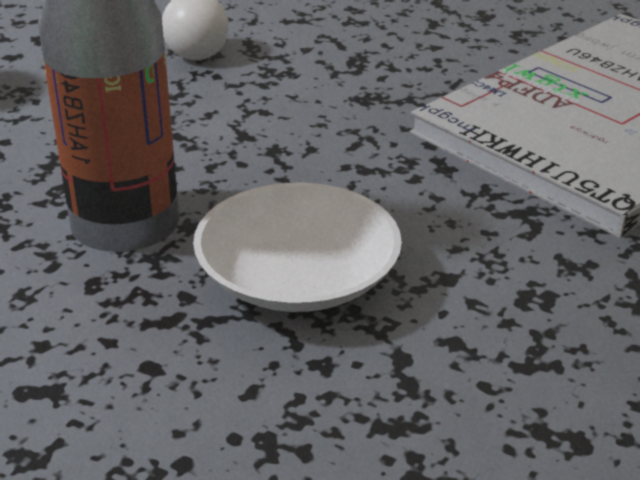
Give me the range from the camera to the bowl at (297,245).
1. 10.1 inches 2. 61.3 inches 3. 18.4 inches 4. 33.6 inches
3. 18.4 inches
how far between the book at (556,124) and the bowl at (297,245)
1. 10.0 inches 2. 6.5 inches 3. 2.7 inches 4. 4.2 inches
2. 6.5 inches
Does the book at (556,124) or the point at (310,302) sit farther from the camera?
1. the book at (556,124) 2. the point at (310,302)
1. the book at (556,124)
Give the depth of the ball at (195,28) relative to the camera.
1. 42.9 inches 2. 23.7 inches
2. 23.7 inches
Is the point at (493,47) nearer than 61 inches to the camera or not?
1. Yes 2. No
1. Yes
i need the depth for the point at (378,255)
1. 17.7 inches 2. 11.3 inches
1. 17.7 inches
